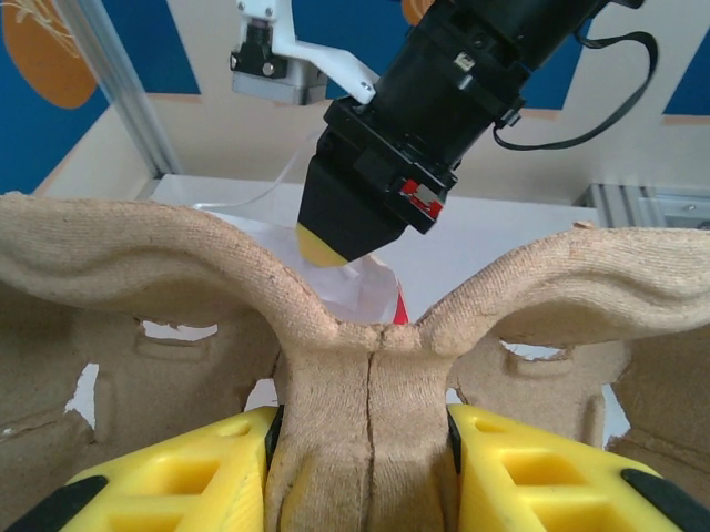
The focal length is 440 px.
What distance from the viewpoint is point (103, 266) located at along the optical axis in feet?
0.246

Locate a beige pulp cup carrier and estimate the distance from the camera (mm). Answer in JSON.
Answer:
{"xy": [166, 266], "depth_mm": 76}

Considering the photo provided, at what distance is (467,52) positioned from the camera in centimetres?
17.9

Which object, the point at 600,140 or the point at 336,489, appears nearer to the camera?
the point at 336,489

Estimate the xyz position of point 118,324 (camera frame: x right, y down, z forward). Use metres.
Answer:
(-0.057, 0.014, 0.103)

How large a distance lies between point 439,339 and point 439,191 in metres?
0.129

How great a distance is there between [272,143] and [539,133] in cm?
41.3

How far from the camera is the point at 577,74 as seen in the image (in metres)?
0.546

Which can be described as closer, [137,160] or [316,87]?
[316,87]

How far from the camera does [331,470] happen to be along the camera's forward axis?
68mm

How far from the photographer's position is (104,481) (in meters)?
0.063

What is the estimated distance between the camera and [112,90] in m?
0.659

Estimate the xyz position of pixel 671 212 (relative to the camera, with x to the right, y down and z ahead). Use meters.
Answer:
(0.454, -0.076, 0.621)

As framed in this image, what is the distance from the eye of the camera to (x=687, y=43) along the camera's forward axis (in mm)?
499

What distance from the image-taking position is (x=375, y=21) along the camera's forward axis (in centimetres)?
54.3

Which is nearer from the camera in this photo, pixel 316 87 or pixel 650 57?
pixel 316 87

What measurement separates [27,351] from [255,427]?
0.059 meters

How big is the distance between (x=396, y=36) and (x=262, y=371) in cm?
55.5
